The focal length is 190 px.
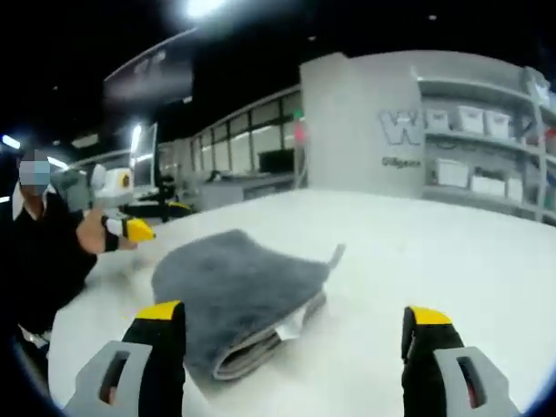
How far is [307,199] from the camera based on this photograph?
0.832 metres

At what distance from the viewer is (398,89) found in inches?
70.46

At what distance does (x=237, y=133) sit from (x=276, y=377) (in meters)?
5.074

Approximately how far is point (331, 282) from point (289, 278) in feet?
0.334

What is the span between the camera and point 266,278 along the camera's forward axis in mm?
174

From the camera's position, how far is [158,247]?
0.407 meters

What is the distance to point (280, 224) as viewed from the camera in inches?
20.44

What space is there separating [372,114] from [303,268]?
8.670 feet

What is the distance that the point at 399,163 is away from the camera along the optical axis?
205.2cm

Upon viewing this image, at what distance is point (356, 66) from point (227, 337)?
3098mm

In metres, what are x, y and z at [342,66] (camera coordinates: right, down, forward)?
(0.881, -2.082, 2.098)

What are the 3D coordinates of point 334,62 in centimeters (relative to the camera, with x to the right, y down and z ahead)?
(77.9, -217.5, 213.8)

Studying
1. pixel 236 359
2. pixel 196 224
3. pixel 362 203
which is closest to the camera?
pixel 236 359

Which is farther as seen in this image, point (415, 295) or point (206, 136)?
point (206, 136)

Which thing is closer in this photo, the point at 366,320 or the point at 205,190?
the point at 366,320

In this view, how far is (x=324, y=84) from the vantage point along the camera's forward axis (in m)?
2.330

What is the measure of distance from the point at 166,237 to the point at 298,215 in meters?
0.402

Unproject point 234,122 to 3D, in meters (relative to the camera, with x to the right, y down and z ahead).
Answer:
(-1.163, -2.265, 4.610)

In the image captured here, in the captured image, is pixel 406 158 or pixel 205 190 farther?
pixel 205 190

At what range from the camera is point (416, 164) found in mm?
1893

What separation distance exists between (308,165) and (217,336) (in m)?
2.804

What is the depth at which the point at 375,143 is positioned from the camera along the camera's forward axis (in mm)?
2199

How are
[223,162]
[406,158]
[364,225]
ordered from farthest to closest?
[223,162], [406,158], [364,225]
